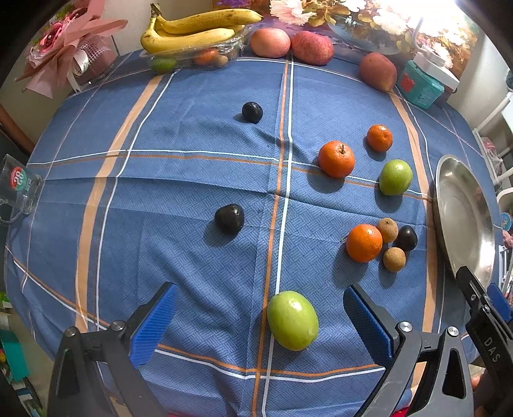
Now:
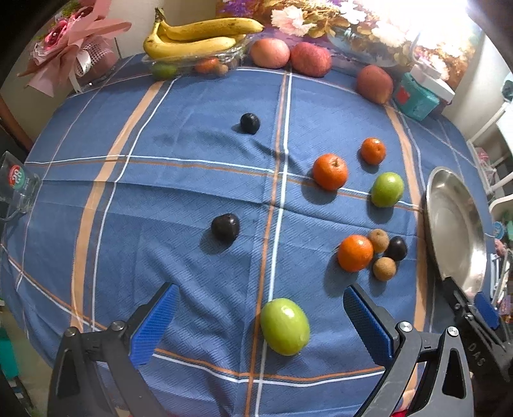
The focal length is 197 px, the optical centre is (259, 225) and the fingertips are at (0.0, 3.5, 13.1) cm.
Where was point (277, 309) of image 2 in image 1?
[284, 303]
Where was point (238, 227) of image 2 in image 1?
[242, 218]
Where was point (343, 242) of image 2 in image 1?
[352, 231]
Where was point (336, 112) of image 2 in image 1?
[340, 99]
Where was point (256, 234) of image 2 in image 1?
[262, 225]
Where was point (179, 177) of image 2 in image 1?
[181, 169]
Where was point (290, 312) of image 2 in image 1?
[298, 305]
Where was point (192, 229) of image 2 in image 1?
[195, 222]
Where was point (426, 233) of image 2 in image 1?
[436, 222]
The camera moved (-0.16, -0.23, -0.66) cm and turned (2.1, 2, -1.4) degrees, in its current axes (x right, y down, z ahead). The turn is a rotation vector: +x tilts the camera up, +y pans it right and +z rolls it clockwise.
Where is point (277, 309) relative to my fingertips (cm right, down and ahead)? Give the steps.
Same point in image 1: (284, 303)
Lens distortion: small
With the camera's turn undone = (284, 303) rotated by (-2.1, -2, 1.4) degrees = (275, 312)
Shift in y = 312 − 309 = 3 px, too small to triangulate
Depth ≈ 14.6 cm
Right of the camera ≈ 1.4 cm
Down from the camera ≈ 6.7 cm
Offset = (right, down, depth) − fingertips = (1.4, 6.7, 14.6) − (0.0, 3.5, 13.1) = (1.4, 3.2, 1.5) cm
If I closed now, would that point be between the fingertips? no
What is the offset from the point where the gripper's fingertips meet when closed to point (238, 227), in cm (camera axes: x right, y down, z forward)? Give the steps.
Same point in image 1: (242, 218)
Lens distortion: small
With the camera's turn undone = (242, 218) rotated by (-2.1, -2, 1.4) degrees = (235, 225)
Shift in x = 235 − 238 = -3 px, too small to triangulate
Depth ≈ 17.9 cm
Right of the camera = (x − centre x) × depth / focal length = (238 − 259) × 17.9 / 197 = -1.9 cm
Down from the camera = (y − centre y) × depth / focal length = (227 − 225) × 17.9 / 197 = 0.2 cm
Offset = (right, down, depth) − fingertips = (-1.9, 0.2, 17.9) − (0.0, 3.5, 13.1) = (-1.9, -3.3, 4.8) cm
If I closed now, would that point be between the fingertips? no
